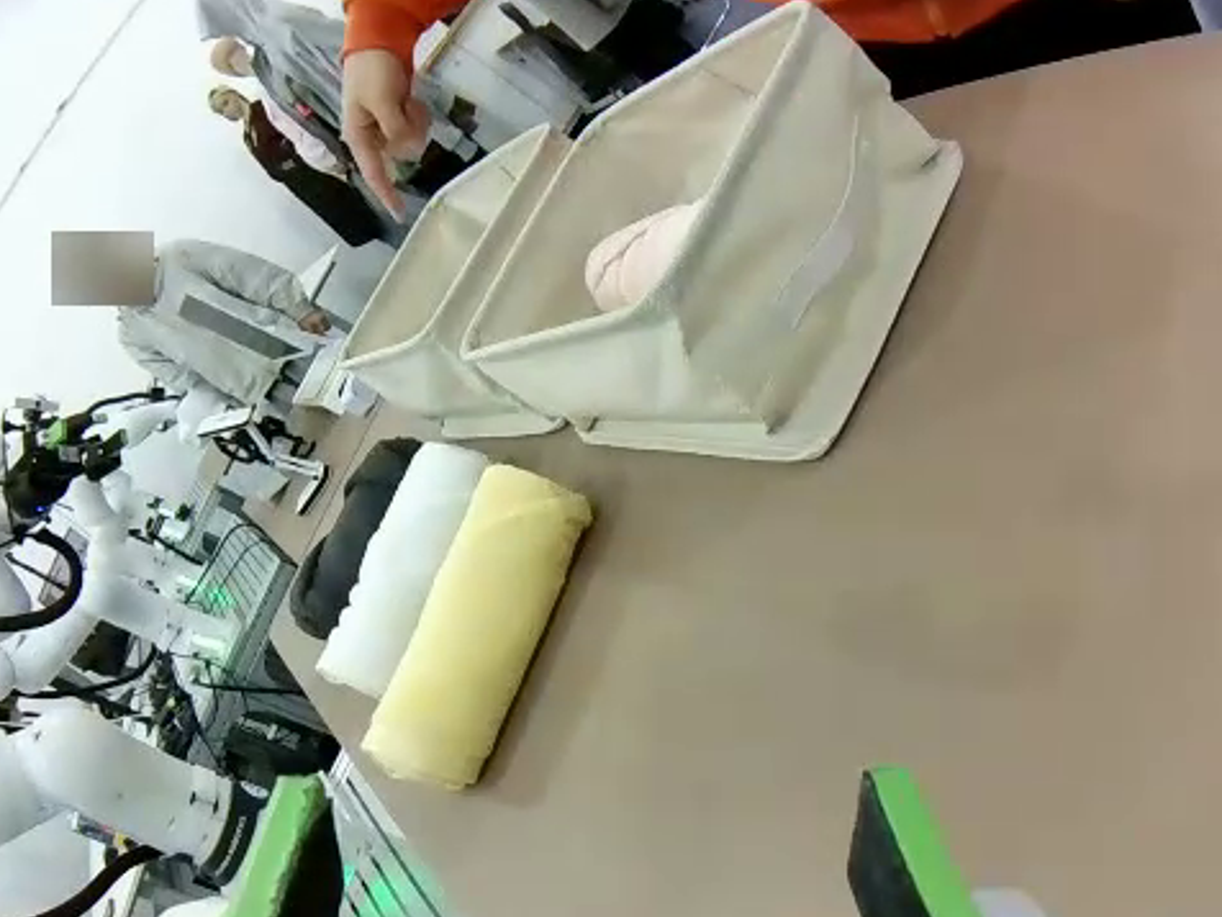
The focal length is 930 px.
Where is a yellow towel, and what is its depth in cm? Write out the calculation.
Position in the image: (499, 581)
Edge pixels: (413, 775), (546, 480)
Apparent size = sqrt((546 - 413)^2 + (775 - 480)^2) = 324 px
Actual size ≈ 20.4 cm
Depth = focal length * actual size / apparent size = 930 * 20.4 / 324 = 58.6 cm
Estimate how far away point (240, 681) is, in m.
2.01
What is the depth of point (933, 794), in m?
0.33
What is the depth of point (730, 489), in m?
0.52
